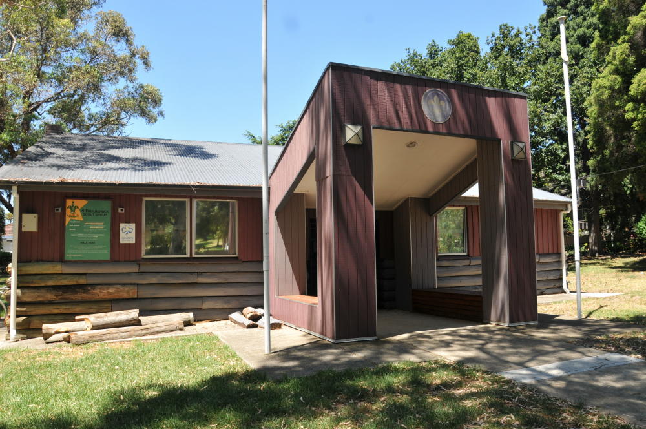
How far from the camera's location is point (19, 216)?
8062 mm

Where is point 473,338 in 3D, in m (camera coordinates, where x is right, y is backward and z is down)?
(2.10, -6.20, 1.72)

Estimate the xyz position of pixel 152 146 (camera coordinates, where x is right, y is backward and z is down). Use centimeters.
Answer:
(-475, -1241, -188)

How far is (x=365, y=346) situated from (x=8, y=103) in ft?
46.3

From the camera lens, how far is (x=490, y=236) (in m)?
7.32

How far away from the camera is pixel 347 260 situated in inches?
240

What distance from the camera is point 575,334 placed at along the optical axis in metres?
6.18

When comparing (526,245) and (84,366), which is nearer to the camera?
(84,366)

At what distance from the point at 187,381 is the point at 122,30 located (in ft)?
66.9

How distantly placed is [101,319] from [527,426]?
6.78 m

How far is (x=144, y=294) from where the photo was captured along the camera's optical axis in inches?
344

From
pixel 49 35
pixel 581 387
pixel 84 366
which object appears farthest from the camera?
pixel 49 35

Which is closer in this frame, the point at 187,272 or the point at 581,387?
the point at 581,387

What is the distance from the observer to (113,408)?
3.71 m

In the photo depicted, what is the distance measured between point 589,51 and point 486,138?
2066 centimetres

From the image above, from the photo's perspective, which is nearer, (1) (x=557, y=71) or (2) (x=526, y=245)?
(2) (x=526, y=245)

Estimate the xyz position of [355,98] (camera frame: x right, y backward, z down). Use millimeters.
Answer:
(466, -6348, -1655)

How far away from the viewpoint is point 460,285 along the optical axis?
1135 centimetres

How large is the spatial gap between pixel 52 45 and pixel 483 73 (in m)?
19.6

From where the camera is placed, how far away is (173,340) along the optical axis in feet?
22.7

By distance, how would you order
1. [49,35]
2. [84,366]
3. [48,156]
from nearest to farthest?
[84,366] → [48,156] → [49,35]

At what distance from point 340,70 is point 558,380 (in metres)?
4.60

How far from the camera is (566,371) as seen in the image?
14.5 ft
